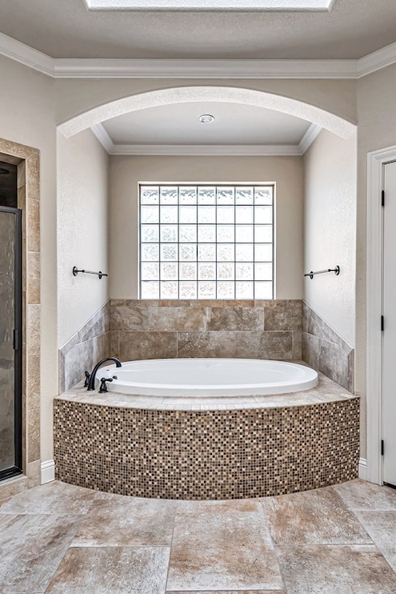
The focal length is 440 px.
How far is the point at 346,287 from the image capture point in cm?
298

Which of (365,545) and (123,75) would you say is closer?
(365,545)

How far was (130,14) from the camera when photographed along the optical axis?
2.29 metres

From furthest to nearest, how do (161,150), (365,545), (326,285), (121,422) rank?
(161,150), (326,285), (121,422), (365,545)

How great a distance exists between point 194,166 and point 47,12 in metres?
2.19

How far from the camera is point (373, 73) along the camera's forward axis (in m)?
2.71

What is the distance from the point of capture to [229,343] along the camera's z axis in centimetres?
430

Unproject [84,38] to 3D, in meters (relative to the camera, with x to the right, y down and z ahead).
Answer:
(-0.65, -1.48, 2.54)

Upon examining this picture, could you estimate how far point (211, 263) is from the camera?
14.8ft

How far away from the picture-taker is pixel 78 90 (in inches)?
112

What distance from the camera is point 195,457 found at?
257cm

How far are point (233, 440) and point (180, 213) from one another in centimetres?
257

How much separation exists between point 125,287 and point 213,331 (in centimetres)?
97

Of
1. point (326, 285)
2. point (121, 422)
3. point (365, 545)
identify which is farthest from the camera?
point (326, 285)

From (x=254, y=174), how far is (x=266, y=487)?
2927 mm

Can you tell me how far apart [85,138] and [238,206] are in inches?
65.7

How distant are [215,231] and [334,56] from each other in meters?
2.10

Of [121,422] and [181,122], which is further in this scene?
[181,122]

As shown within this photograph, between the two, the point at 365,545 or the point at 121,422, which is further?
the point at 121,422

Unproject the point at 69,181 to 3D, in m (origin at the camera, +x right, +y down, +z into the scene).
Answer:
(-0.90, -0.81, 3.10)

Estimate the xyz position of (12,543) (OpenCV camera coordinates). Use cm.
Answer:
(-88, 117, 214)

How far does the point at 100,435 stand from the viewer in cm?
268

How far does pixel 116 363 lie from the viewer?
135 inches
